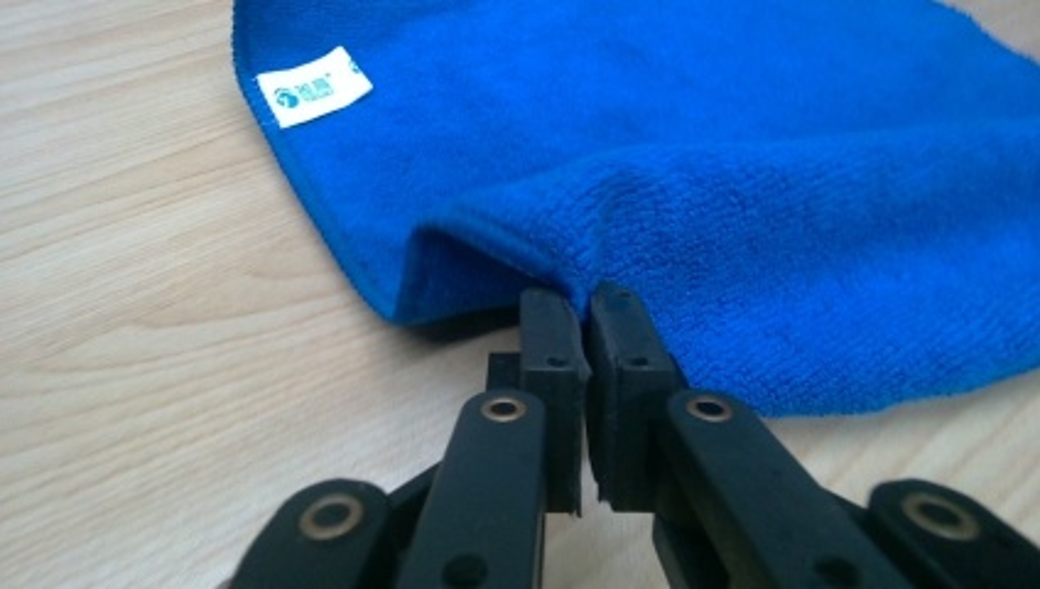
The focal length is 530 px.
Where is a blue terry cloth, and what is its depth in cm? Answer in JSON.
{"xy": [759, 158], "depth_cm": 13.5}
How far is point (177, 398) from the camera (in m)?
0.127
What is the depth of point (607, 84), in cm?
20.4
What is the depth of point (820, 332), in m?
0.131
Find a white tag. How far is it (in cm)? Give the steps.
Position in the image: (307, 92)
Edge pixels: (267, 104), (359, 71)
Span in pixels = √((359 - 267)² + (104 - 71)²) = 98 px
Physical span ≈ 3.4 cm
Depth = focal length × physical span / span in pixels = 530 × 3.4 / 98 = 18.4 cm
